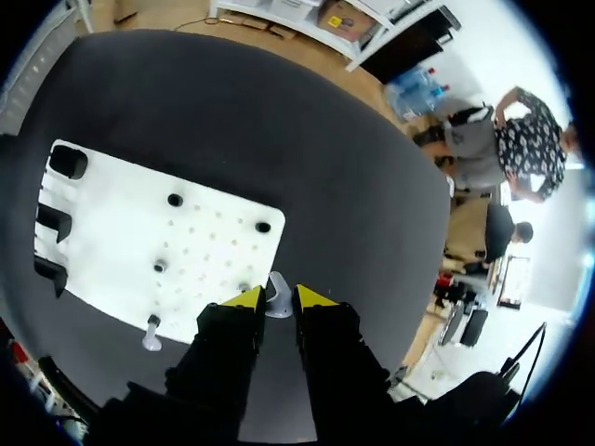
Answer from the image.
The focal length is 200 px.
the earbud at pixel column 276, row 303 depth estimate: 9.6 centimeters
point column 355, row 188 camera range: 21.9 centimeters
point column 285, row 278 z-depth: 19.1 centimeters
range to point column 290, row 384: 19.7 centimeters
range to point column 346, row 129: 21.4 centimeters
point column 289, row 177 camera range: 19.1 centimeters
camera-to-point column 375, row 227 distance: 23.1 centimeters
